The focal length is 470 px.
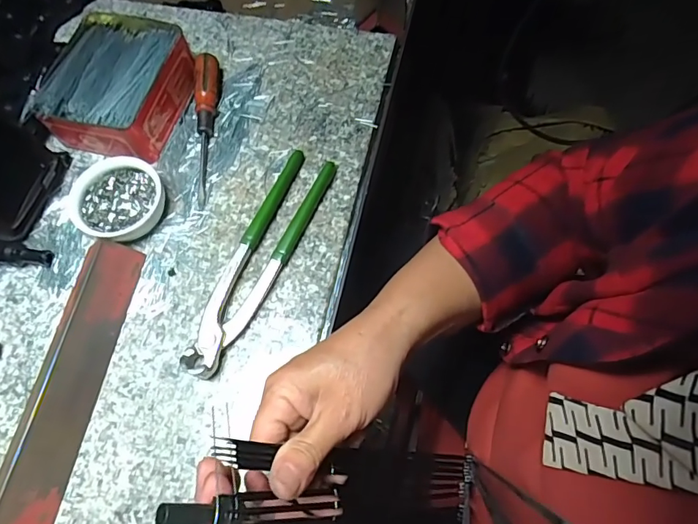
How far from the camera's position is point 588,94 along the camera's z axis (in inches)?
50.70

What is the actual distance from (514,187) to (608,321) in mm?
132

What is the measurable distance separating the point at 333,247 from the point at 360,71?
189mm

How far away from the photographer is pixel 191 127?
43.9 centimetres

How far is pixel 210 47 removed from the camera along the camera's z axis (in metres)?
0.481

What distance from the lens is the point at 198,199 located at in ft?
1.333

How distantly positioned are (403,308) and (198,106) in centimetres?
27.3

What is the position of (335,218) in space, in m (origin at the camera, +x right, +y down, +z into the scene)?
(-0.011, -0.036, 0.393)

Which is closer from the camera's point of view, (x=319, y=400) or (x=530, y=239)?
(x=319, y=400)

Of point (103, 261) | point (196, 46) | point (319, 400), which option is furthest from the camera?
point (196, 46)

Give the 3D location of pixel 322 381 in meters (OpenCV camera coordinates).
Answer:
(-0.015, 0.068, 0.272)

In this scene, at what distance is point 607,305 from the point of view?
0.263m

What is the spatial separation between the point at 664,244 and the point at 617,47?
3.917 feet

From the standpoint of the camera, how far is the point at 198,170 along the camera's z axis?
16.41 inches

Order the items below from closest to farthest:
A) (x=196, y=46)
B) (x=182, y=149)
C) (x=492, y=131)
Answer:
(x=182, y=149), (x=196, y=46), (x=492, y=131)

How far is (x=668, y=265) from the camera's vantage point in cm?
23.1

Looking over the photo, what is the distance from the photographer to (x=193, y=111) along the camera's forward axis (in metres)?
0.442

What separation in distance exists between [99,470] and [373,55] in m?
0.422

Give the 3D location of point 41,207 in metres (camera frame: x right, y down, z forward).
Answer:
(-0.265, -0.047, 0.408)

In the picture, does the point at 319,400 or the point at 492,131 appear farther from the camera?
the point at 492,131

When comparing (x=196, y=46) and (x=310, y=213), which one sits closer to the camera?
(x=310, y=213)

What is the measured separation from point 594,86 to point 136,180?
1275mm

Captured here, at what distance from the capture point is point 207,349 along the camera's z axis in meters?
0.340
